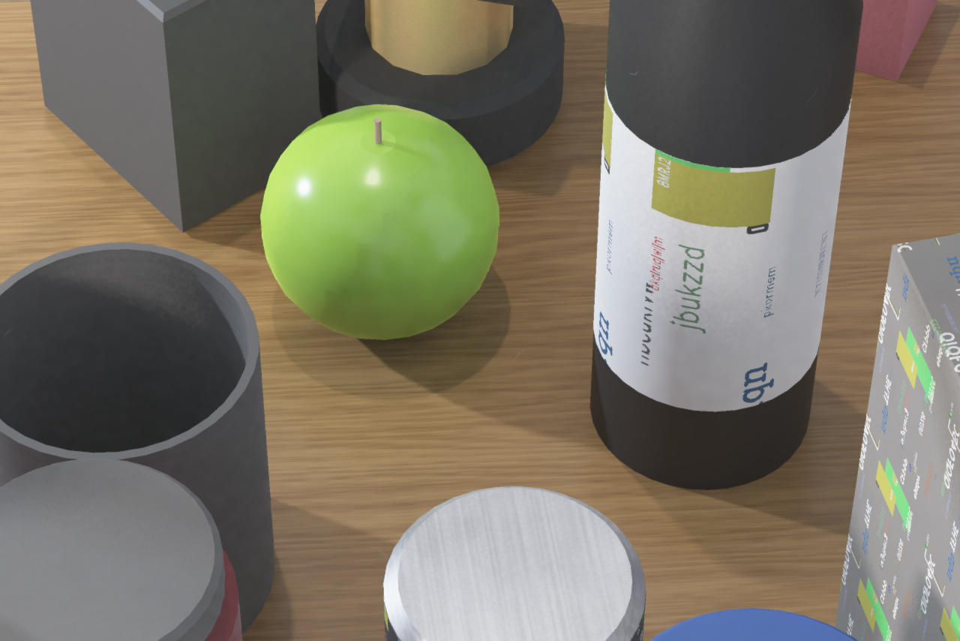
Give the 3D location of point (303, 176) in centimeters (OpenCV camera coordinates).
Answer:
(-6.0, -4.9, 100.2)

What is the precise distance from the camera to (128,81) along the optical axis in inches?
41.38

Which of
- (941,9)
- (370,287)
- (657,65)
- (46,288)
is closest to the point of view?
(657,65)

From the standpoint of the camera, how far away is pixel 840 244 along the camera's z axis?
3.539 feet

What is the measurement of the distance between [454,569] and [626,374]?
15.9 cm

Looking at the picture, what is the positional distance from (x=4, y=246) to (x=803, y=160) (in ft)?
1.07

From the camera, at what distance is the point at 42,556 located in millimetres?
784

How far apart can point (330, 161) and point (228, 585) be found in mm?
237

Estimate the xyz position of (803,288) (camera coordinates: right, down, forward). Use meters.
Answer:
(0.103, -0.010, 0.943)

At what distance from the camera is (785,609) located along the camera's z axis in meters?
0.96

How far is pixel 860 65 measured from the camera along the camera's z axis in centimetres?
114.1

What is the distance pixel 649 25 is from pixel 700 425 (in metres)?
0.16

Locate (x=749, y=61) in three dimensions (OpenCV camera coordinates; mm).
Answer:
(78, -75, 861)

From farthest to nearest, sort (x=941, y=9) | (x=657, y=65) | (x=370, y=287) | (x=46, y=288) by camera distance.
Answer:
(x=941, y=9)
(x=370, y=287)
(x=46, y=288)
(x=657, y=65)

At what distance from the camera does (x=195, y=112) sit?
1.04m

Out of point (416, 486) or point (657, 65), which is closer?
point (657, 65)

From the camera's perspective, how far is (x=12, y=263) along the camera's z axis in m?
1.07

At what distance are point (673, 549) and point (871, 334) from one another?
0.402 ft

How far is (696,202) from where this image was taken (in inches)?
35.50

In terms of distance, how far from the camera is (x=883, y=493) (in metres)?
0.84

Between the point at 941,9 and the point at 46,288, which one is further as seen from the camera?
the point at 941,9

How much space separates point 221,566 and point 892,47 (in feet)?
1.46
